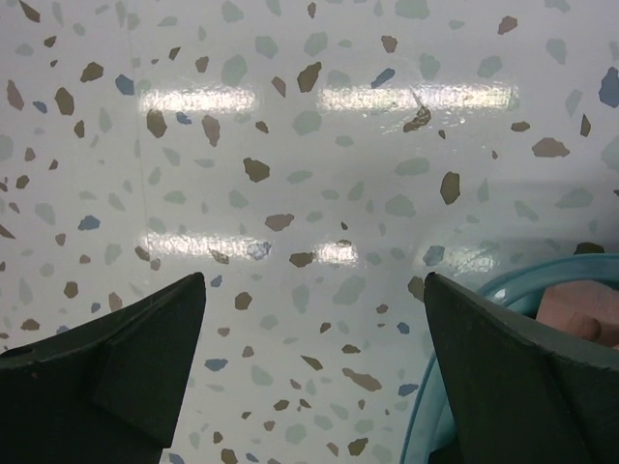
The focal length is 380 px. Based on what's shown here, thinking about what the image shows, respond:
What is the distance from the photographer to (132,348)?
91 millimetres

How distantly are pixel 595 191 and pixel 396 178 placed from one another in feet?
0.40

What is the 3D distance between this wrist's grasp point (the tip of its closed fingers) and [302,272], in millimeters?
122

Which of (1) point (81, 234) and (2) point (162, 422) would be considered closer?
(2) point (162, 422)

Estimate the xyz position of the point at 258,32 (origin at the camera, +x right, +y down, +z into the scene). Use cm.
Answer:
(-3.7, -13.0, 23.8)

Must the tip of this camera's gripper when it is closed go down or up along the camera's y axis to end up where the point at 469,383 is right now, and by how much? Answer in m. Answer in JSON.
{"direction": "down", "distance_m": 0.023}

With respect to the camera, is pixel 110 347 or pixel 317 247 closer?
pixel 110 347

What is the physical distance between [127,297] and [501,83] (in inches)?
11.94

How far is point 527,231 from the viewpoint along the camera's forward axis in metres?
0.24

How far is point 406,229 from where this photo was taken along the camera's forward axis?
25.2cm

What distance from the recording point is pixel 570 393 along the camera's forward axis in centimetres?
6.4

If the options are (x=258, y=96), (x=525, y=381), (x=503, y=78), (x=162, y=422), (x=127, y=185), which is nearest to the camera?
(x=525, y=381)

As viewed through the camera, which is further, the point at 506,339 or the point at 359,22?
the point at 359,22

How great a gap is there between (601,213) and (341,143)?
16.6cm

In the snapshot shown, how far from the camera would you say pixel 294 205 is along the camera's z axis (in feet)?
0.85

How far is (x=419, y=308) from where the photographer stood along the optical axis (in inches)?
10.38

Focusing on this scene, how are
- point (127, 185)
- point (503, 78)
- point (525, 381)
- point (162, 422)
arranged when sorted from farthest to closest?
point (127, 185) > point (503, 78) > point (162, 422) > point (525, 381)

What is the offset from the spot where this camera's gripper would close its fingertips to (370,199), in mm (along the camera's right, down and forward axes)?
(37, -43, 102)

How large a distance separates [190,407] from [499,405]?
0.945 feet

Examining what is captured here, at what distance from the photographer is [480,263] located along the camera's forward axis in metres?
0.25

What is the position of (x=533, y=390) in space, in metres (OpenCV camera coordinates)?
(0.043, 0.030, 0.075)

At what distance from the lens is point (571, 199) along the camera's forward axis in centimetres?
23.2

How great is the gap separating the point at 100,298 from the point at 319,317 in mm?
178

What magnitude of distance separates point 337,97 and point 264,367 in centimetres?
20.4

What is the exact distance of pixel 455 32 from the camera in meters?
0.22

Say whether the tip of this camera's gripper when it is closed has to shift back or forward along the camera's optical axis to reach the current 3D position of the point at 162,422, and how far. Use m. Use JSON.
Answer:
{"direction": "back", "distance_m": 0.041}

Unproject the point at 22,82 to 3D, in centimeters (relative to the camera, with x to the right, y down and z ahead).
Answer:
(-21.1, -11.2, 27.0)
